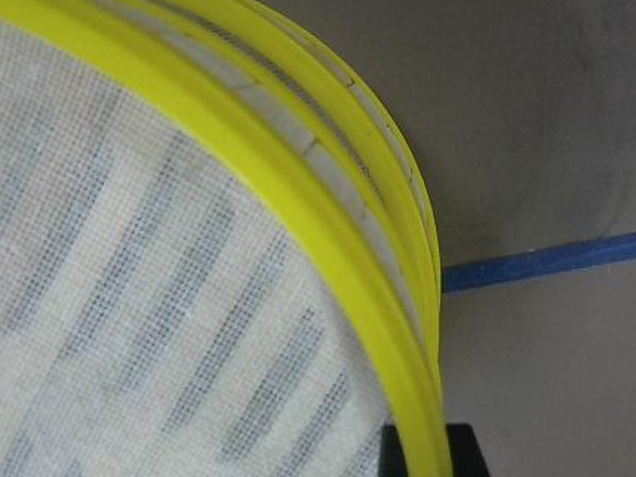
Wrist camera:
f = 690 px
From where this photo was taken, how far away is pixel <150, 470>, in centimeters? 16.9cm
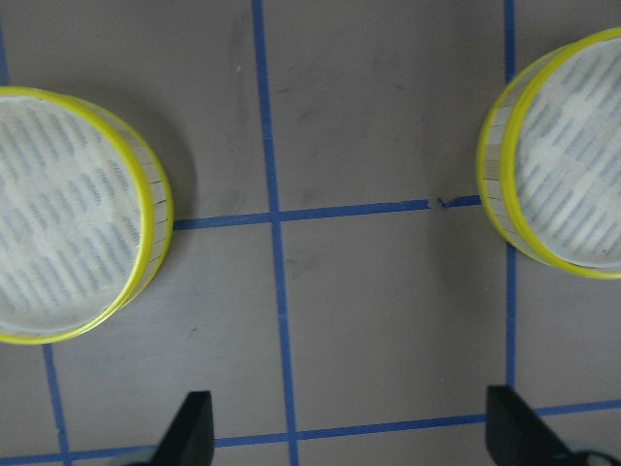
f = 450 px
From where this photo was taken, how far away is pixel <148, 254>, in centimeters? 39.2cm
